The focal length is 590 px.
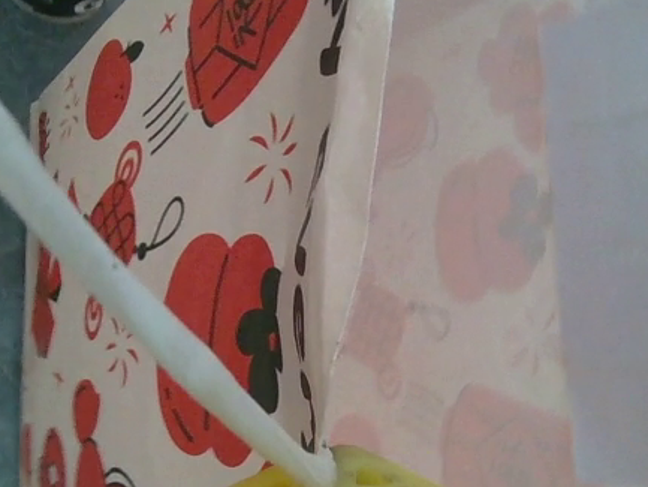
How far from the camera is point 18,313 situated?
30.2 cm

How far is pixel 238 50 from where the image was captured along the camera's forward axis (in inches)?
5.97

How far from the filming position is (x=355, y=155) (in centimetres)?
10.0

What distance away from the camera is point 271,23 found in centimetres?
14.1

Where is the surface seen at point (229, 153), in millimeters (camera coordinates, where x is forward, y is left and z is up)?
(149, 24, 23)

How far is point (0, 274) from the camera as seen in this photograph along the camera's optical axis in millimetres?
302

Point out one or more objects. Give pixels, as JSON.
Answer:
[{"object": "white handle", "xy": [77, 255]}, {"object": "paper bag", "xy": [511, 233]}]

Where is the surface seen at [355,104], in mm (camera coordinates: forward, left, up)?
(101, -5, 24)

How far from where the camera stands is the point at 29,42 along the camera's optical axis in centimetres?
33.4

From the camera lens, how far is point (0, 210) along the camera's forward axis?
30.8 cm

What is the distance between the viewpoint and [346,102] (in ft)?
0.330
